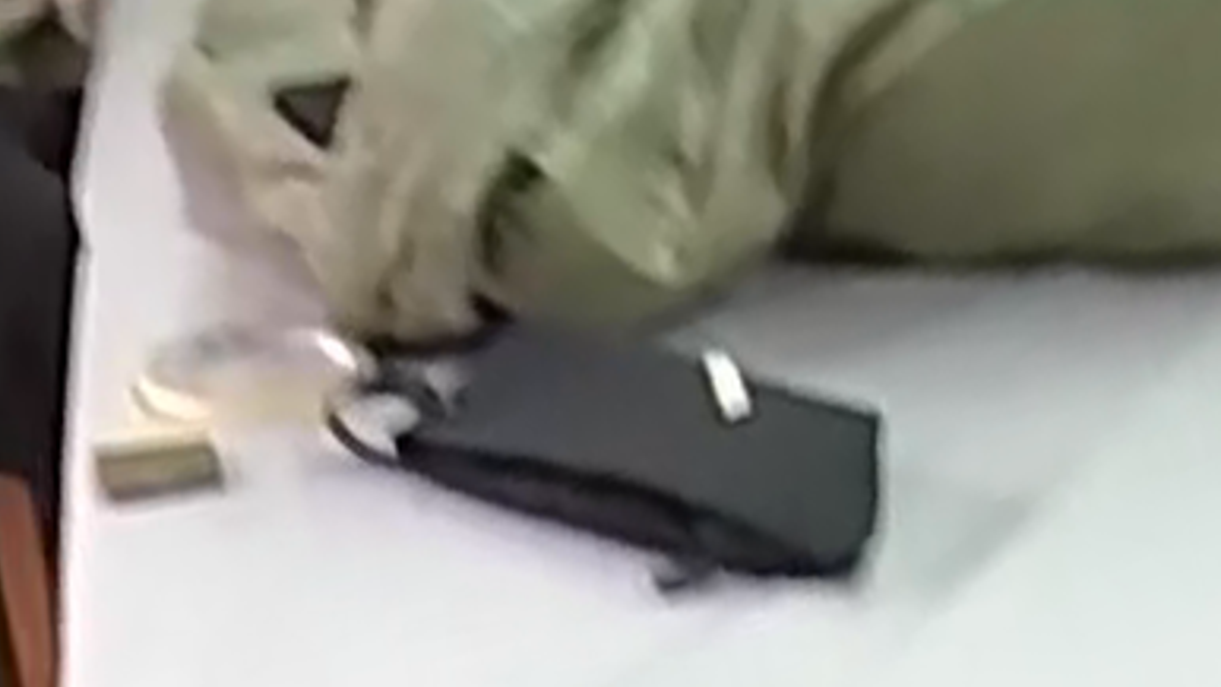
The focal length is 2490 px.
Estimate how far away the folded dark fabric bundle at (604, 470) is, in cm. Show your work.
Opposite edges: (376, 354), (871, 545)
Actual span ≈ 20.0 cm
Span in pixels = √((871 − 376)² + (545 − 354)²) = 531 px
Distance = focal length × actual span ÷ span in pixels = 2490 × 20.0 ÷ 531 = 93.8 cm
